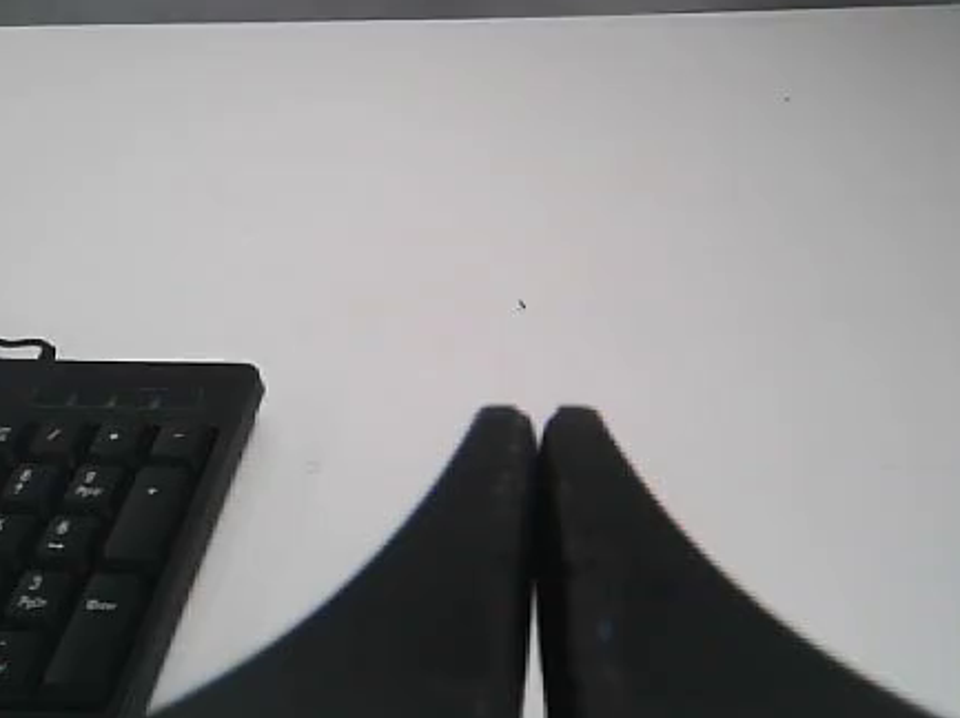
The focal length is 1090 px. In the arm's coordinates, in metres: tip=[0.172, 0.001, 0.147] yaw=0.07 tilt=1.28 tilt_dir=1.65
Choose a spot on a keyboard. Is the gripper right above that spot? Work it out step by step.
Keyboard: pixel (14, 526)
Going straight down, the gripper lands: below the image
Error right in the image ≈ -0.151 m
Error up in the image ≈ 0.129 m
Image right, in the arm's axes = (cos(yaw), sin(yaw)) = (cos(0.07), sin(0.07)) = (0.998, 0.070)
Image up, in the arm's axes = (-sin(yaw), cos(yaw)) = (-0.070, 0.998)
Move = error right × image right + error up × image up = -0.151 × (0.998, 0.070) + 0.129 × (-0.070, 0.998) = (-0.160, 0.118) m
New position = tip + move = (0.172, 0.001) + (-0.160, 0.118) = (0.012, 0.119) m
Length of the move = √((-0.160)² + 0.118²) = 0.199 m
Lined up (within 0.02 m)? 0.199 ≥ 0.02, so no
